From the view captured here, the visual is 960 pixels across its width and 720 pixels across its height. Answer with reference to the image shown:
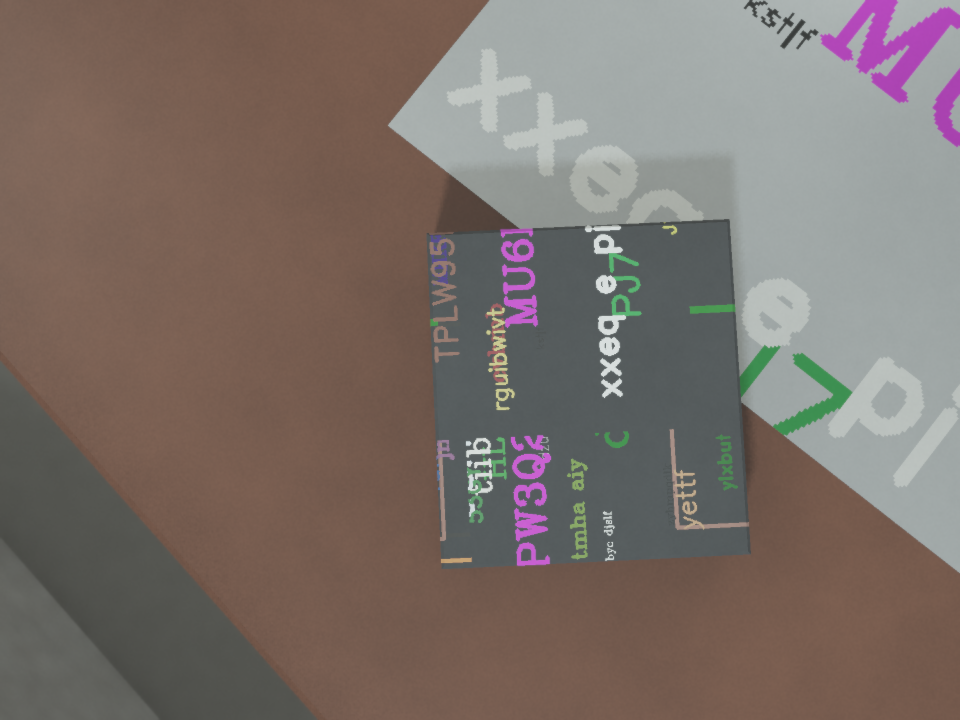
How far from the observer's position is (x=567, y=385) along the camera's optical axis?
36.3cm

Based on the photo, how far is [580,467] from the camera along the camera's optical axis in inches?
14.22

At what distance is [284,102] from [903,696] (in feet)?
0.72

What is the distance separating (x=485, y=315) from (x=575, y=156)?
59 millimetres

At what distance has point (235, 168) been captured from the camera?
399mm

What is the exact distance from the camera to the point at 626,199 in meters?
0.40

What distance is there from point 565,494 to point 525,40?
123 mm

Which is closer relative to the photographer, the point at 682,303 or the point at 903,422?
the point at 682,303

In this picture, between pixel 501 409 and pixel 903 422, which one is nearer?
pixel 501 409

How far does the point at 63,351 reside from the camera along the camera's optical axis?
1.293 feet

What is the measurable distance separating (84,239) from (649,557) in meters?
0.17

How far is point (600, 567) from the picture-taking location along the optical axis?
0.39 m

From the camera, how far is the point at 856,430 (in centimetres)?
39.2

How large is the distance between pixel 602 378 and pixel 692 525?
0.04 meters

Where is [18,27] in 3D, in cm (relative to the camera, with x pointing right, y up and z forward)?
(-12.2, 8.8, 40.2)

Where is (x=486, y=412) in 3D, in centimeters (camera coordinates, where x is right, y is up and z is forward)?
(0.2, -1.2, 36.2)

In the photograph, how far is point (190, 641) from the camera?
4.261 feet

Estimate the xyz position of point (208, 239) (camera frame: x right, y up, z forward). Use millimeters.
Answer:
(-71, 31, 397)

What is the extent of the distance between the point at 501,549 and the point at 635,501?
34 millimetres

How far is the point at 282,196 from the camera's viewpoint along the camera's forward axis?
398 mm
